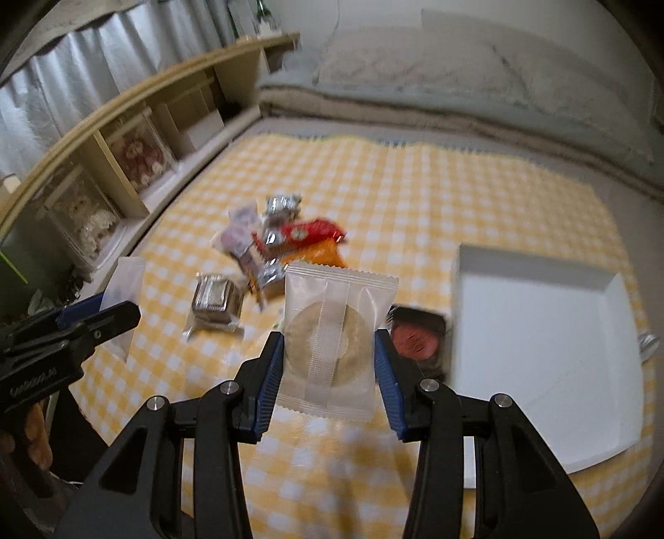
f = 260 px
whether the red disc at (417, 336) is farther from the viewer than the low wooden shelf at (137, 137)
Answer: nope
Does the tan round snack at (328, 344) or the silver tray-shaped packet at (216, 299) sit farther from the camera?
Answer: the silver tray-shaped packet
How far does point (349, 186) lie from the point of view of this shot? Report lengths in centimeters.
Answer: approximately 48.0 cm
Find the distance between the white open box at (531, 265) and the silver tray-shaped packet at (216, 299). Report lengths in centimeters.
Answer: approximately 44.2 cm
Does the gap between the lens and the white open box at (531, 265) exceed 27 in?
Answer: nope
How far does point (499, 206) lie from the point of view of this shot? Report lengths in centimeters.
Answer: approximately 38.9 cm
